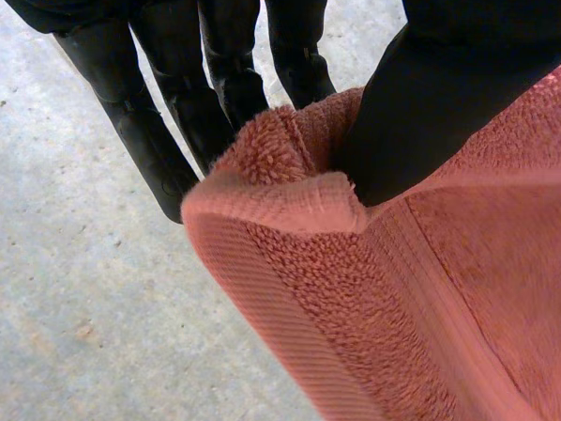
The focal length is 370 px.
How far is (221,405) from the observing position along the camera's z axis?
58.2cm

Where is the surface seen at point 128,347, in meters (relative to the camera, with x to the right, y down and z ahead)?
(-0.236, 0.213, 0.568)

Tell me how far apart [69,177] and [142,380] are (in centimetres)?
34.9

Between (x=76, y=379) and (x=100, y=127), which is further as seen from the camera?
(x=100, y=127)

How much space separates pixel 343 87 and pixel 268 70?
17.1cm

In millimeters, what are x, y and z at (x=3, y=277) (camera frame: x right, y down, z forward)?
(-416, 101, 548)

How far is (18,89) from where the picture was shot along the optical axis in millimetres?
625

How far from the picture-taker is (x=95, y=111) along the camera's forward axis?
65.1 centimetres

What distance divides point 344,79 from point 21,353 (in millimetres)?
778

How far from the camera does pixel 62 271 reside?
0.571 m

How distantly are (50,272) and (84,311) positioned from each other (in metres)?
0.082

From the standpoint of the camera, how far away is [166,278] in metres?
0.610

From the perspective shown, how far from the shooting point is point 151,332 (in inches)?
22.93

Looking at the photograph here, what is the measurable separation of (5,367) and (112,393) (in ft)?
0.495

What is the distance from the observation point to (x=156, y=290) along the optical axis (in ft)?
1.971

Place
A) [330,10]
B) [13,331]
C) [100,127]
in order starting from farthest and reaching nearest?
[330,10], [100,127], [13,331]

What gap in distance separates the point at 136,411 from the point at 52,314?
194 millimetres

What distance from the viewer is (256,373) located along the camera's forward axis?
0.610 meters

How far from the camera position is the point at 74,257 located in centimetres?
58.1

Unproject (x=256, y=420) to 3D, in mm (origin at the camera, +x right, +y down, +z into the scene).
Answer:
(-39, 342, 591)

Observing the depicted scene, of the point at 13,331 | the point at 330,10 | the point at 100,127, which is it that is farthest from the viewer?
the point at 330,10

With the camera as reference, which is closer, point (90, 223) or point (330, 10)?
point (90, 223)
